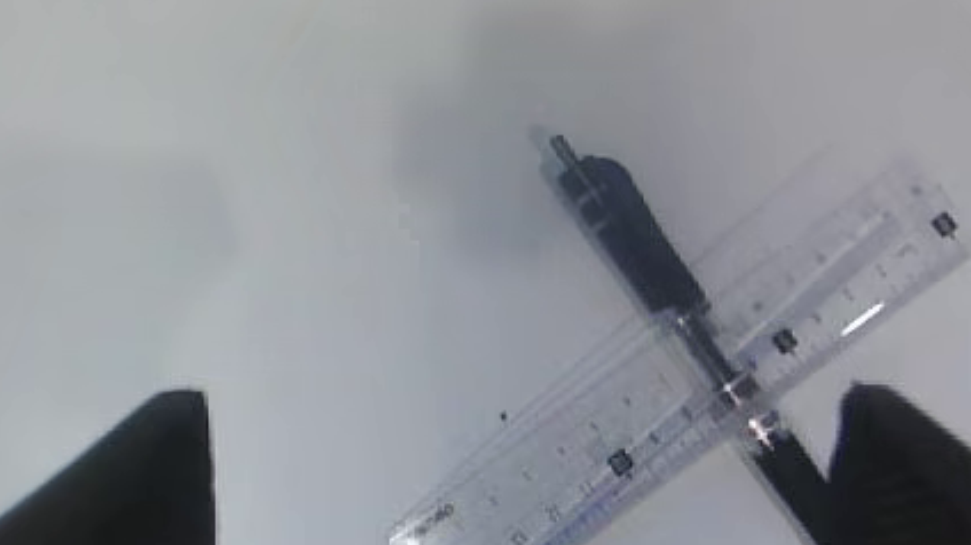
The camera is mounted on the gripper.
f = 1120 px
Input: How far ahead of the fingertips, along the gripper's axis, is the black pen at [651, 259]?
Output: 155 mm.
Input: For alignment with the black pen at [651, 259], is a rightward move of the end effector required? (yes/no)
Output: Yes.
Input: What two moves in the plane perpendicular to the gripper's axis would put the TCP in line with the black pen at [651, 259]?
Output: 34 mm to the right, 50 mm down.
